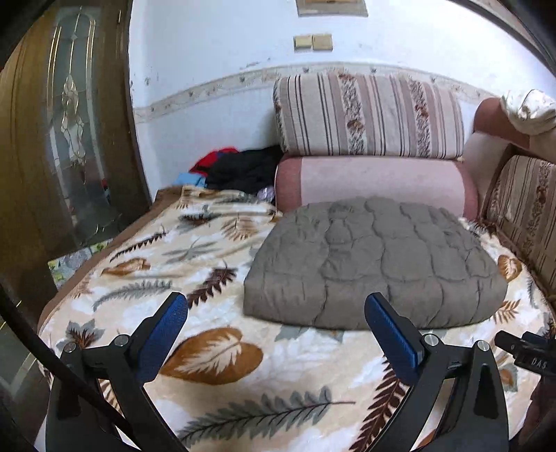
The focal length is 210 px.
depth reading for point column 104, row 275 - 0.46 m
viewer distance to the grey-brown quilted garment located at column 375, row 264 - 0.31 m
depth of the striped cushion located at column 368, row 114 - 0.61 m
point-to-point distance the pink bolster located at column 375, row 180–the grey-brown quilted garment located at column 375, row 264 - 0.43 m
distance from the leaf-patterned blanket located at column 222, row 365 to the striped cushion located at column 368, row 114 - 0.81 m
